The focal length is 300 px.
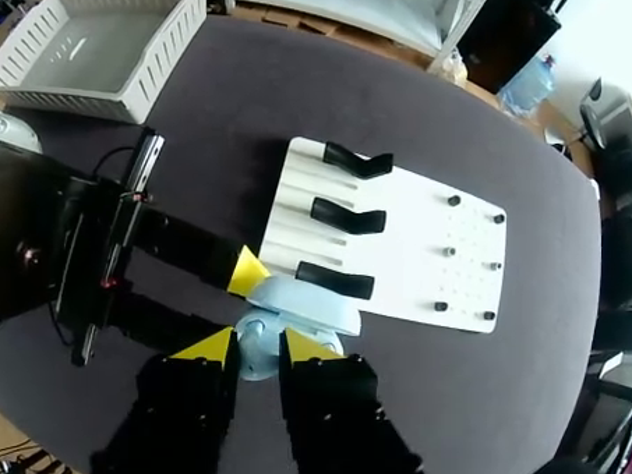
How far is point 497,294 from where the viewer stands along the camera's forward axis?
1.041 feet

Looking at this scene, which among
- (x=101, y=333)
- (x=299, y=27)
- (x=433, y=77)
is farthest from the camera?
(x=299, y=27)

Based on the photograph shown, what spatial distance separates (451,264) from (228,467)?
0.331 m

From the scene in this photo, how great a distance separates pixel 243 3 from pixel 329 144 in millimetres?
1501

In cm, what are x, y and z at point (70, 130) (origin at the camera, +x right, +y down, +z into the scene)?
(-30.7, -13.7, 26.1)

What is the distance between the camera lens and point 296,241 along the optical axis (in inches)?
11.14

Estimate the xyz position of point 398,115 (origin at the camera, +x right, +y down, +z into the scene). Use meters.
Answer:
(0.109, -0.152, 0.342)

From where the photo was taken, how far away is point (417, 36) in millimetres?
1183

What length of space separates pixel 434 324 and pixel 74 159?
1.516 feet

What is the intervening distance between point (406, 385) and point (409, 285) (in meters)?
0.112

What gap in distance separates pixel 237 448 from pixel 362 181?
0.311 m

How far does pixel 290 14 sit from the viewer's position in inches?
47.44

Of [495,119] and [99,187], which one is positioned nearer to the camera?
[99,187]

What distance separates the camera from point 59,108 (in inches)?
9.75

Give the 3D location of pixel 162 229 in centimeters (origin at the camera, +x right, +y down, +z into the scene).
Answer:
(-6.8, -0.3, 11.9)

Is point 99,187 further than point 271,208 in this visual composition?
No

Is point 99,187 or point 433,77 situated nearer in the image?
point 99,187

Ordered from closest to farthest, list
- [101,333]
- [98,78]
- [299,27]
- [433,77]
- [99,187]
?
[99,187]
[101,333]
[98,78]
[433,77]
[299,27]

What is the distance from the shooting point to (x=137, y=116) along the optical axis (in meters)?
0.264

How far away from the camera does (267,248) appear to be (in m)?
0.277

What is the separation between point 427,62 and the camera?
4.408ft

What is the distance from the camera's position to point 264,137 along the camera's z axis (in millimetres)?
304

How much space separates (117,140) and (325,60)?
0.282 metres
